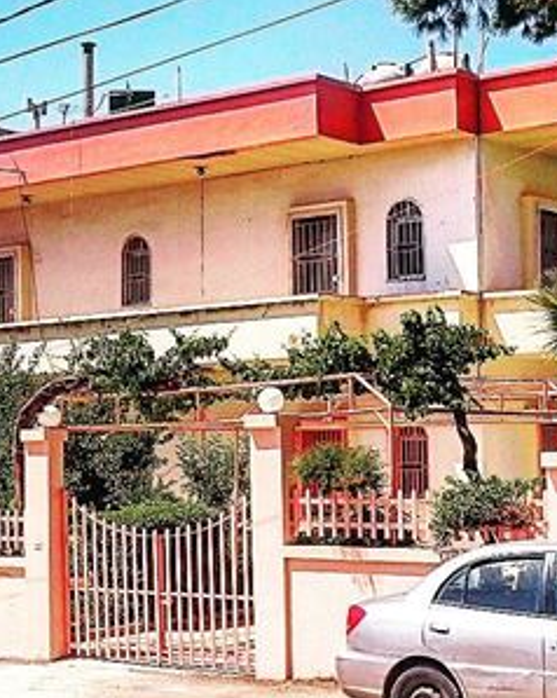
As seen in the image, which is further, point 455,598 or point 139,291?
point 139,291

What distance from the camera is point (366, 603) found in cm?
1152

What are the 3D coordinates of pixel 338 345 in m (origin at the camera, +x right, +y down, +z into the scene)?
(0.78, -0.05, 20.56)

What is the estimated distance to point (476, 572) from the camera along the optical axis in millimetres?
11107

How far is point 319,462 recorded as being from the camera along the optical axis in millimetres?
22075

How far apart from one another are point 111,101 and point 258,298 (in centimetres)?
760

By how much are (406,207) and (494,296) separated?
2438 mm

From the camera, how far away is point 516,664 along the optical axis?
10.6m

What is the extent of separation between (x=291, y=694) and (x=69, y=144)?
18.6 m

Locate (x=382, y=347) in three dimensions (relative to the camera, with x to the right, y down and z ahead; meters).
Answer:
(1.26, -0.01, 18.96)

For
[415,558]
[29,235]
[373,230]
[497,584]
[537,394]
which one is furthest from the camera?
[29,235]

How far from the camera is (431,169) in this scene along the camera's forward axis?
90.3ft

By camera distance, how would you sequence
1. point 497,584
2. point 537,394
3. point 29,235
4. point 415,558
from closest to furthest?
1. point 497,584
2. point 415,558
3. point 537,394
4. point 29,235

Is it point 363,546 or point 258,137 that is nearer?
point 363,546

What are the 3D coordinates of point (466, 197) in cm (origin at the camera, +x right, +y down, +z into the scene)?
(324, -260, 2708)

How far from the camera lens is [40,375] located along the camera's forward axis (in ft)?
95.4

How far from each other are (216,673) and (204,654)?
1.09 ft

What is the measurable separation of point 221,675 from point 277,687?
96cm

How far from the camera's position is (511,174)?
27.6m

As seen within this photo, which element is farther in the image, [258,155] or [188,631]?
[258,155]

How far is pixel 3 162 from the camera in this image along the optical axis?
32209 millimetres

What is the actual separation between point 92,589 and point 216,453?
7.82m

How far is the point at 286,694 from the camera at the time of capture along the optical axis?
14.2 meters
